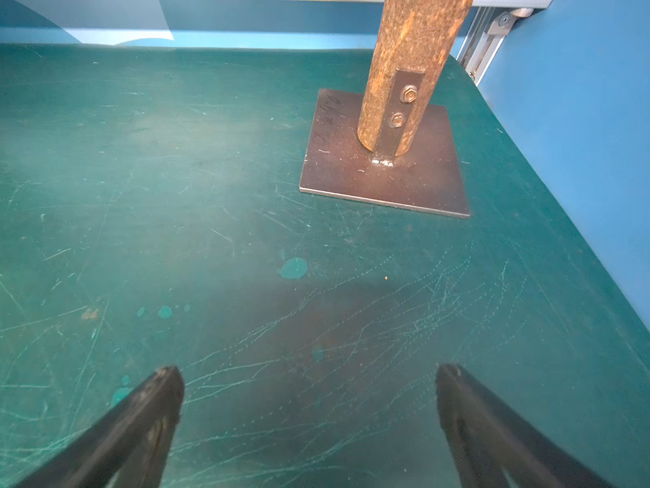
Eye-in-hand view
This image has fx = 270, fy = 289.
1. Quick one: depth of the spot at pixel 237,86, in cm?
Approximately 30.1 cm.
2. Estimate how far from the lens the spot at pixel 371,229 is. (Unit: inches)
8.8 in, roughly.
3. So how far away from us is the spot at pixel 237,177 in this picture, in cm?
Around 23.3 cm.
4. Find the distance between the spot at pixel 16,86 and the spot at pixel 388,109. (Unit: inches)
Approximately 15.1 in.
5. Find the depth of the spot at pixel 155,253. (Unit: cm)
Depth: 18.7 cm.
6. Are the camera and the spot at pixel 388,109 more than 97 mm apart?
Yes.
